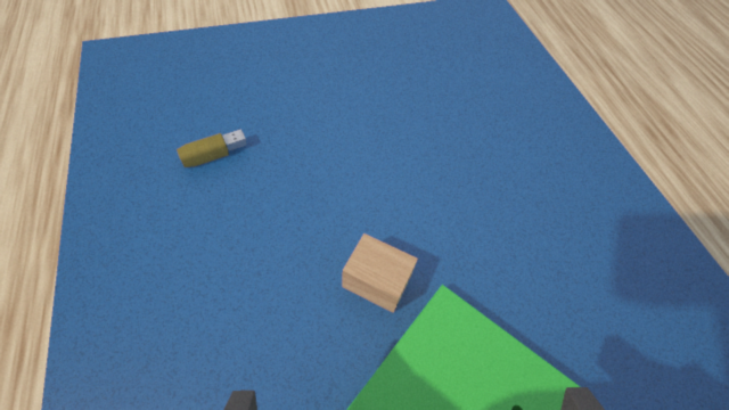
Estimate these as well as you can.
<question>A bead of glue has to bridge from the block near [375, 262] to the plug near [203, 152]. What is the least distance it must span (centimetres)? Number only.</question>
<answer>9.9</answer>
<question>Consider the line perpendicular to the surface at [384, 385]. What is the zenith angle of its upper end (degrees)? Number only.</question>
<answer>0</answer>
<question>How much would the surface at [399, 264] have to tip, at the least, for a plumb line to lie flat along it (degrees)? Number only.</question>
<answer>90</answer>
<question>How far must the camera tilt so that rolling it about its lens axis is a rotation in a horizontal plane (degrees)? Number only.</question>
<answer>33</answer>
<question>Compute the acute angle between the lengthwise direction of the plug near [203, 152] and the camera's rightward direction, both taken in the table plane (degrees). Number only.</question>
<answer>28</answer>
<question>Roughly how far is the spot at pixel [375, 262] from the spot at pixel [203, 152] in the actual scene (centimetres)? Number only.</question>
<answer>12.3</answer>
